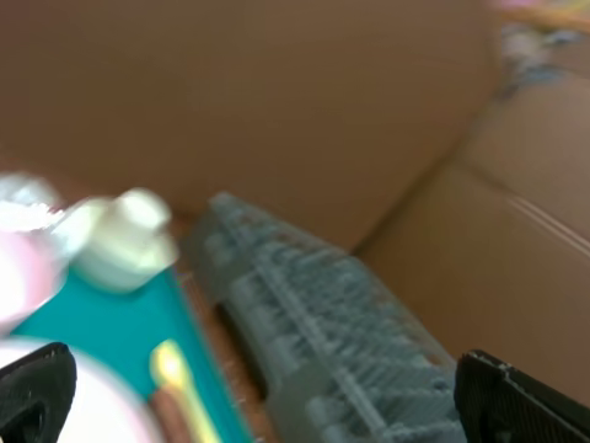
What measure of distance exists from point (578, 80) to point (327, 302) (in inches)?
32.05

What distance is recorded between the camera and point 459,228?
3.432 ft

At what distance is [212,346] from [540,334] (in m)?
0.740

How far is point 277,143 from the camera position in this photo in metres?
0.758

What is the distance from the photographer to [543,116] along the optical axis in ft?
3.271

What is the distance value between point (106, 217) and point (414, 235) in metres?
0.872

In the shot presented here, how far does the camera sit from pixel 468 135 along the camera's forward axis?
1.095m

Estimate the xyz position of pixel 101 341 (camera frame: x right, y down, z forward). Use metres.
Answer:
(-0.178, 0.110, 0.353)

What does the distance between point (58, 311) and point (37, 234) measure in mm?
72

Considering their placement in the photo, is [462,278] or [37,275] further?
[462,278]

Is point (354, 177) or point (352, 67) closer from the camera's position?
point (352, 67)

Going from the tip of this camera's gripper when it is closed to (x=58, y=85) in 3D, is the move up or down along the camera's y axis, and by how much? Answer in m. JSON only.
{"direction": "up", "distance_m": 0.211}

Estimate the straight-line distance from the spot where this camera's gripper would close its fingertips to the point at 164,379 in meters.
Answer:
0.315

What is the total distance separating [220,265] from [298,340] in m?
0.172

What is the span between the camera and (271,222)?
0.712m

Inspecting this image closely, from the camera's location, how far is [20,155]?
20.04 inches

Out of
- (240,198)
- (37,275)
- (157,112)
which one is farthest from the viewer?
(240,198)

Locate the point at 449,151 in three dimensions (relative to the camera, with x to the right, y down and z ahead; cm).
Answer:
(40.9, -18.5, 109.6)

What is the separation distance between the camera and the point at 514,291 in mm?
930

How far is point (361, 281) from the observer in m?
0.852

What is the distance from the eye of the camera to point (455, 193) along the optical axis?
107.5cm

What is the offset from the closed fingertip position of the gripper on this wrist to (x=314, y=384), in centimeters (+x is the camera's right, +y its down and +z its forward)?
(2.8, 14.2, 33.9)

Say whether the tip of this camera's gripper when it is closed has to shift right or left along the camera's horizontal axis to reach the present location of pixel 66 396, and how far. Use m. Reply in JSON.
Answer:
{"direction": "left", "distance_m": 0.045}

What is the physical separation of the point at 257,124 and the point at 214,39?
17.1 cm

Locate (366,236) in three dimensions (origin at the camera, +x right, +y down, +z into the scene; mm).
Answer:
(202, 44, 1155)

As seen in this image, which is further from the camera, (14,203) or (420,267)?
(420,267)

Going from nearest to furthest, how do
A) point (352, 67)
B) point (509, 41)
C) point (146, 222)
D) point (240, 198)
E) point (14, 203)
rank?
1. point (14, 203)
2. point (146, 222)
3. point (352, 67)
4. point (240, 198)
5. point (509, 41)
